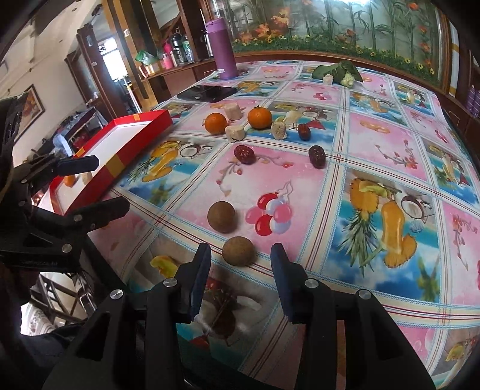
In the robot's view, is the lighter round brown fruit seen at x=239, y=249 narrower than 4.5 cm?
yes
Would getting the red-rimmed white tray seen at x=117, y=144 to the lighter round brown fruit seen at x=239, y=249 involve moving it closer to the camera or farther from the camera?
closer
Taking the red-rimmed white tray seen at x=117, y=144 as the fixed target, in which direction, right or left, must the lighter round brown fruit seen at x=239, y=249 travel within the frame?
left
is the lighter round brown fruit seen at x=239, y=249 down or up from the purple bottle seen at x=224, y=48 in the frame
down
